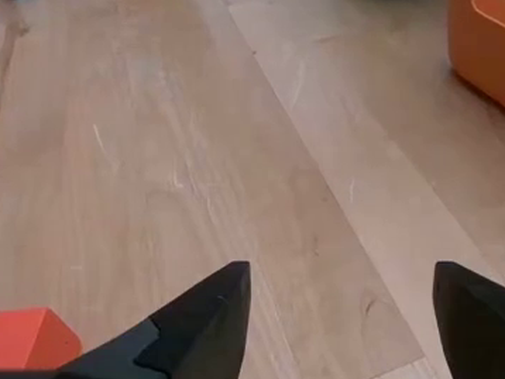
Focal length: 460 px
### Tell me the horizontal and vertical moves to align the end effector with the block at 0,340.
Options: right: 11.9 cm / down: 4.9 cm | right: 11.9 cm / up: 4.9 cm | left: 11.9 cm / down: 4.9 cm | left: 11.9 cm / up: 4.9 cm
left: 11.9 cm / down: 4.9 cm

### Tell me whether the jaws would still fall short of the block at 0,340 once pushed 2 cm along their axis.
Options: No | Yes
Yes

